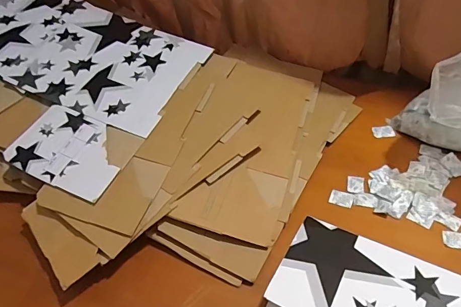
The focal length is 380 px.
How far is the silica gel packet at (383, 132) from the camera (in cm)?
77.7
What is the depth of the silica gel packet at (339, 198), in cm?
68.1
